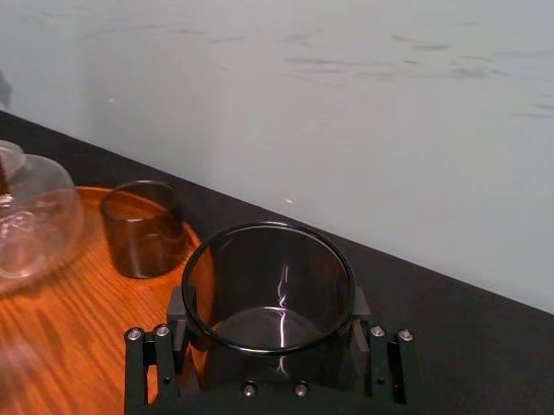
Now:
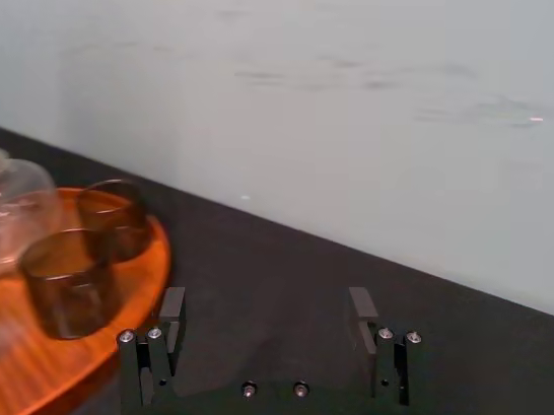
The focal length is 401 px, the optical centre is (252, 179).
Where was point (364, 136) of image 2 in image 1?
[442, 132]
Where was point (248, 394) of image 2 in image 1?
on the gripper
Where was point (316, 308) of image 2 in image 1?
hidden
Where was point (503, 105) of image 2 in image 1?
out of view
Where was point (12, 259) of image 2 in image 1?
[28, 273]
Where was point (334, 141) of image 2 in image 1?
[402, 137]
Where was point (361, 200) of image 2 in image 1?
[433, 207]
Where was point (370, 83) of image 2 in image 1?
[455, 68]
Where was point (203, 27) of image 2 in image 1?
[245, 5]
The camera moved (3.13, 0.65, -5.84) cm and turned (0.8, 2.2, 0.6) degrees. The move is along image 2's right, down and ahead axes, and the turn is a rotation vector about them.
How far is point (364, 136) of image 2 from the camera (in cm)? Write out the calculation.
Match in image 1: (442, 132)
Lens distortion: small
Corrected for the turn = (442, 132) rotated by (-0.8, -2.2, -0.6) degrees = (423, 137)
Shift in x = 423 - 364 = 59 px
Pixels from centre = 423 - 252 = 171 px
Depth = (focal length * move right - pixels from centre * move ahead) / shift = (401 * 3.13 - 171 * (-5.84)) / 59 = (1255.13 - (-998.64)) / 59 = 2253.77 / 59 = 38.2 cm
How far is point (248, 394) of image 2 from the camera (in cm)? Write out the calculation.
Match in image 1: it moves with the camera, so can't triangulate
Depth by eye ~ 12.0 cm
